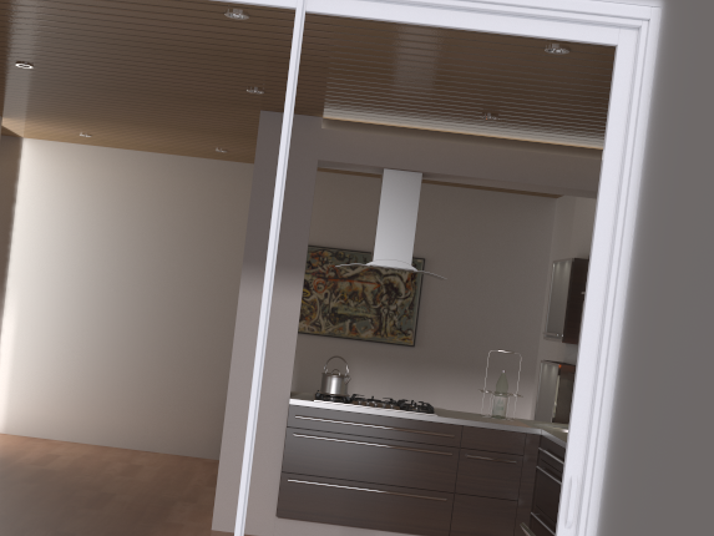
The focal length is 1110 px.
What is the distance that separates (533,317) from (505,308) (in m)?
0.27

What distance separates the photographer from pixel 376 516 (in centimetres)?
694

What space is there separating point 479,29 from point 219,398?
6.71m

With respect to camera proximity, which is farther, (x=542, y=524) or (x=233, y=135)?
(x=233, y=135)

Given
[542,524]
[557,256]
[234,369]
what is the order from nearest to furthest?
[542,524] < [234,369] < [557,256]

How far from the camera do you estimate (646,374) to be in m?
3.64

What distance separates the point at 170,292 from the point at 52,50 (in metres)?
4.30

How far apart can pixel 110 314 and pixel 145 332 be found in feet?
1.17

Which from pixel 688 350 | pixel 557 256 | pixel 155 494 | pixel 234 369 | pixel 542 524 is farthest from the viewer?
pixel 557 256

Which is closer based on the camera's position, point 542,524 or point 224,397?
point 542,524

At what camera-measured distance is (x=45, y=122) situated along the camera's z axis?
8734 mm

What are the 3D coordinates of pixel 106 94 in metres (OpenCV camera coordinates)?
(-1.61, -1.12, 7.06)

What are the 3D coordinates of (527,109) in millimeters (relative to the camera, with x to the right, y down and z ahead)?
(916, -855, 6115)

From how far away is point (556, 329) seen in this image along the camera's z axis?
318 inches

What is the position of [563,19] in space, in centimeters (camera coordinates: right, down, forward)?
(67, -81, 370)

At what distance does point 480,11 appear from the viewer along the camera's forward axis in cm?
370

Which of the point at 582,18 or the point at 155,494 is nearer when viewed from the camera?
the point at 582,18

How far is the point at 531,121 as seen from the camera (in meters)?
6.47

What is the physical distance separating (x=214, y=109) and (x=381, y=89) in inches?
63.5

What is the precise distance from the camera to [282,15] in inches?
183

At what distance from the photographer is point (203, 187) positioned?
996 centimetres

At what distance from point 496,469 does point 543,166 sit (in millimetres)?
1931

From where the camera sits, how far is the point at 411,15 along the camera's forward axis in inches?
145
